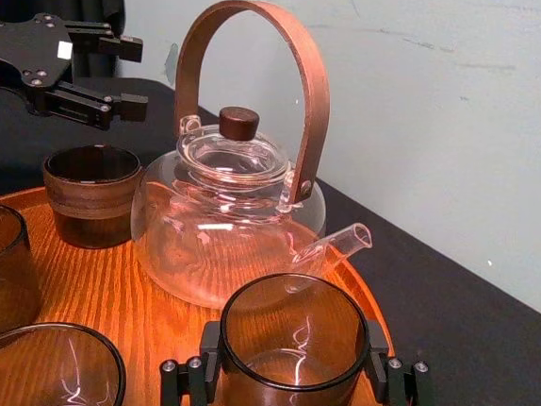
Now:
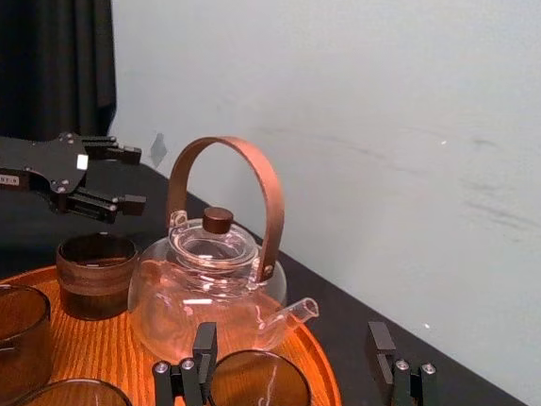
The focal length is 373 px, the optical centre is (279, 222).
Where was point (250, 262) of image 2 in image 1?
[281, 178]
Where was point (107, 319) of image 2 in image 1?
[111, 248]
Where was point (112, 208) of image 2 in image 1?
[104, 108]
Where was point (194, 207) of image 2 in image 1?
hidden
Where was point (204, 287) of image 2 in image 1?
[223, 208]
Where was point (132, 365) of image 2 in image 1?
[138, 302]
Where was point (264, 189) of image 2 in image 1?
[303, 70]
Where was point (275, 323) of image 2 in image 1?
[312, 255]
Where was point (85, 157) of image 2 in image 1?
[68, 44]
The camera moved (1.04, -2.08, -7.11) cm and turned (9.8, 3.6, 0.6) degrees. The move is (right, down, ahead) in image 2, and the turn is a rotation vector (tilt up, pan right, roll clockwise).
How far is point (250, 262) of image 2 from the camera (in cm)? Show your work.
Same point in image 1: (281, 178)
Lens distortion: small
With the camera's turn undone = (281, 178) rotated by (-9.8, -3.6, -0.6) degrees = (257, 242)
Parallax in y = 242 - 262 = -20 px
Pixels from centre = 242 - 222 = 20 px
Depth = (focal length * move down - pixels from centre * move ahead) / parallax = (373 * (-2.08) - 20 * (-7.11)) / (-20) = (-775.84 - (-142.2)) / (-20) = -633.64 / (-20) = 31.7 cm
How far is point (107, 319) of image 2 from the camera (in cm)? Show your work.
Same point in image 1: (111, 248)
Lens distortion: small
With the camera's turn undone = (111, 248) rotated by (-9.8, -3.6, -0.6) degrees = (77, 317)
Parallax in x = 77 - 107 = -30 px
Pixels from centre = 77 - 279 = -202 px
Depth = (focal length * move right - pixels from centre * move ahead) / parallax = (373 * 1.04 - (-202) * (-7.11)) / (-30) = (387.92 - 1436.22) / (-30) = -1048.3 / (-30) = 34.9 cm
